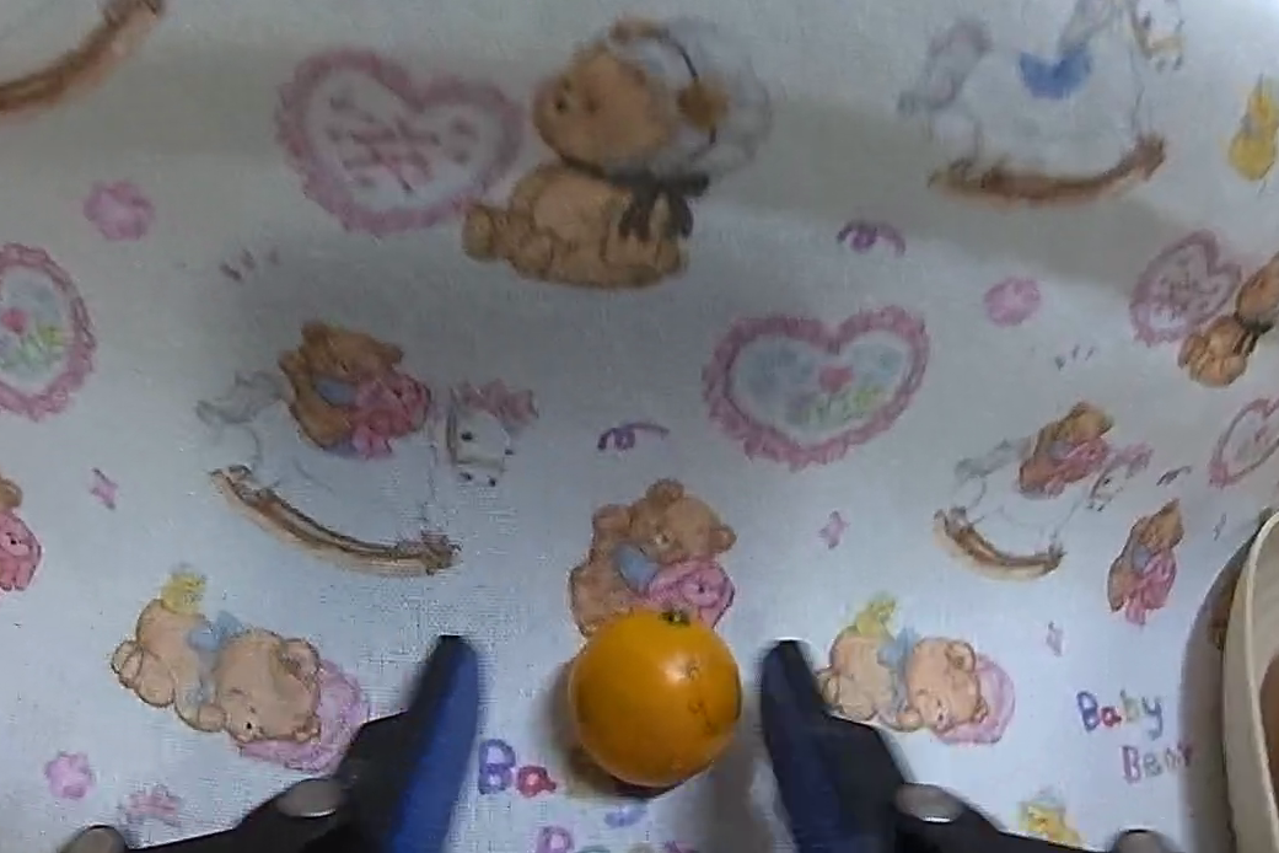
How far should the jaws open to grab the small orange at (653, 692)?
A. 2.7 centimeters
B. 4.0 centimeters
A.
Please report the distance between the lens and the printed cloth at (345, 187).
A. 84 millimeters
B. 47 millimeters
A.
